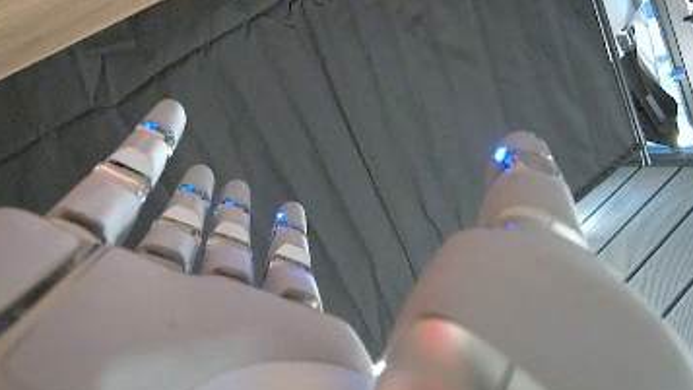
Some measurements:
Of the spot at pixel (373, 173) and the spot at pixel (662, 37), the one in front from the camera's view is the spot at pixel (373, 173).
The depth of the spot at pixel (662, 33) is 217.1 centimeters.
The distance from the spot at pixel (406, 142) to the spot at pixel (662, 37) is 191.1 centimeters.
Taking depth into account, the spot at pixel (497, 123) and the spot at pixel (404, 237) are 36.2 centimeters apart.
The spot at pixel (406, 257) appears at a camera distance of 104.1 centimeters.
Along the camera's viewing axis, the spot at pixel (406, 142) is 100.0 centimeters out.
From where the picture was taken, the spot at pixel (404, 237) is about 103.1 centimeters away.
